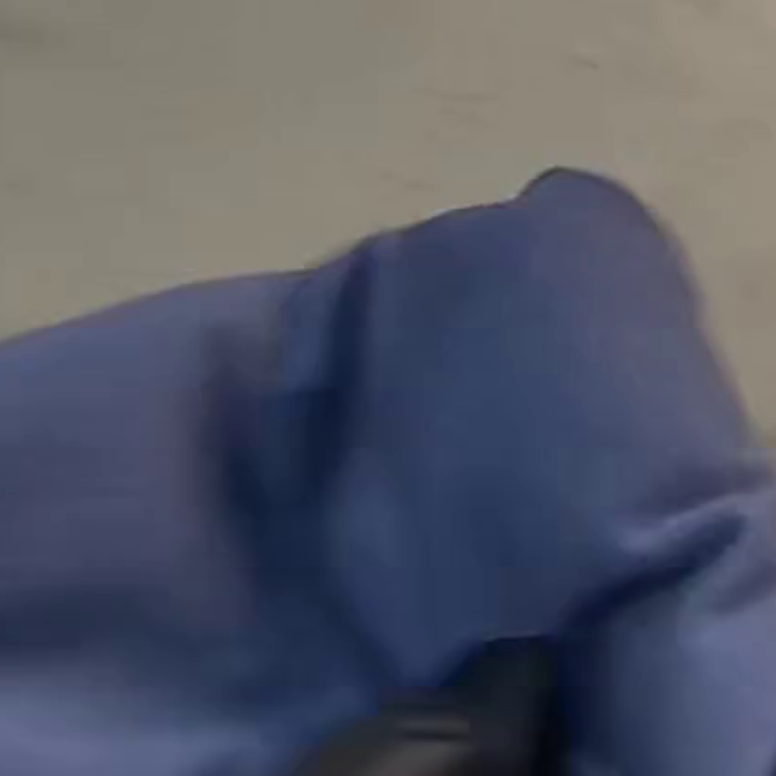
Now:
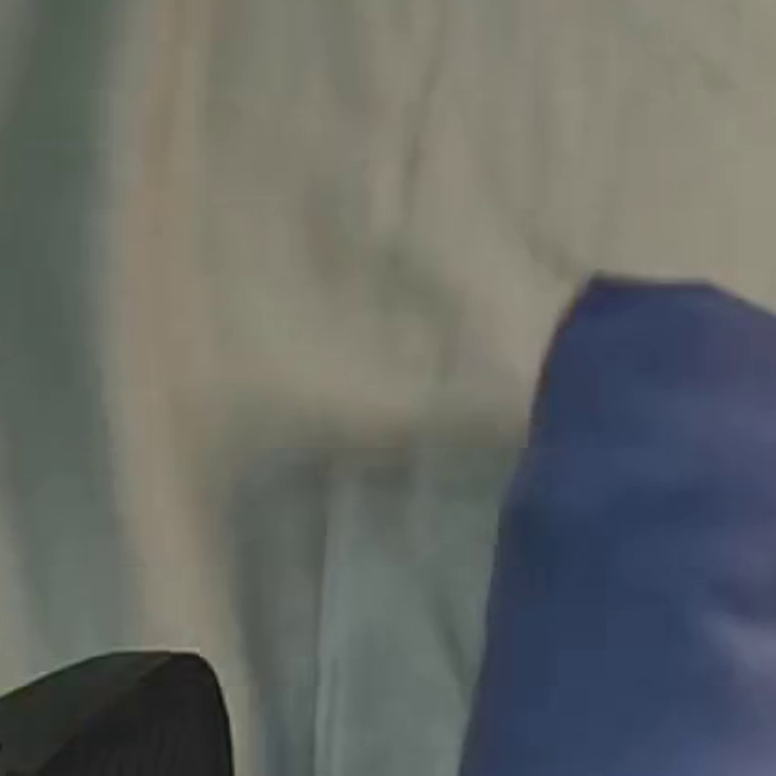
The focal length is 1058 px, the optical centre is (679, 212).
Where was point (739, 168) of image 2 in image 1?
[43, 130]
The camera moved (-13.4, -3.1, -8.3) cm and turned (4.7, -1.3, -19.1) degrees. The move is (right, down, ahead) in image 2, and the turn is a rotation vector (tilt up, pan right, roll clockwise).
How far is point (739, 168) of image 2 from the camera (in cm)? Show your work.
Same point in image 1: (43, 130)
Lens distortion: too large to triangulate
Estimated depth ~ 28.3 cm
